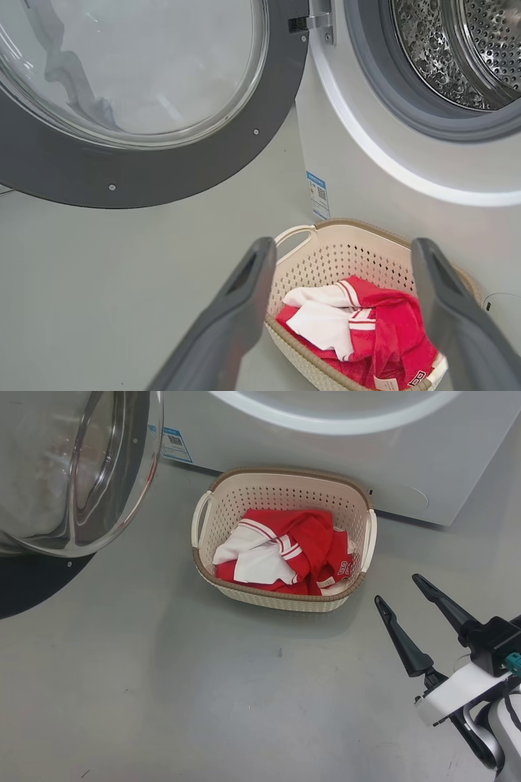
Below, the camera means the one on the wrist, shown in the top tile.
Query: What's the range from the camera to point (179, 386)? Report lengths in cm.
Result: 6.7 cm
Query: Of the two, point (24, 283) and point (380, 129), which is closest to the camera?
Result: point (380, 129)
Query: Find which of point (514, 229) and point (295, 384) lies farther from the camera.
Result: point (295, 384)
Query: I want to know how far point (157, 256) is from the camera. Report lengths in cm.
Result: 82.9 cm
